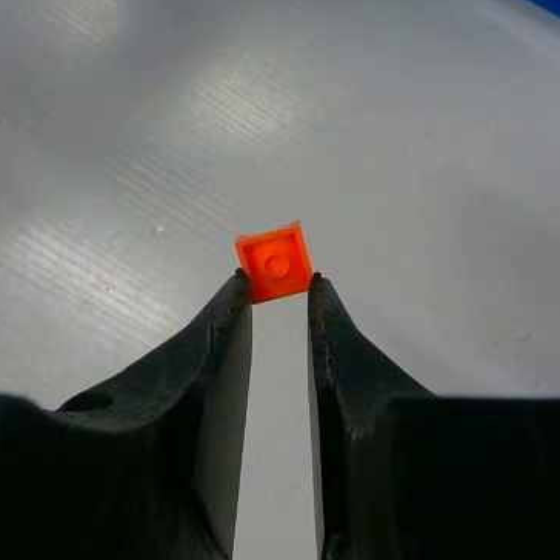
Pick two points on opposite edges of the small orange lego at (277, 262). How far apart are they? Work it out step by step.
Actual span ~ 1.5 cm
Edge pixels: (246, 271), (306, 255)
Span in the image = sqrt((306 - 246)**2 + (271 - 255)**2) = 62 px
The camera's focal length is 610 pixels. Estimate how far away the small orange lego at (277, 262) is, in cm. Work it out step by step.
Distance = focal length * actual span / span in the image = 610 * 1.5 / 62 = 14.8 cm
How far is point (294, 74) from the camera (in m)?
0.314
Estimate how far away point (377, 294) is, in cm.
30.7
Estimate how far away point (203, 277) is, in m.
0.316
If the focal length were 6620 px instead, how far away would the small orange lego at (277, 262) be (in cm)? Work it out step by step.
Distance = focal length * actual span / span in the image = 6620 * 1.5 / 62 = 160.2 cm
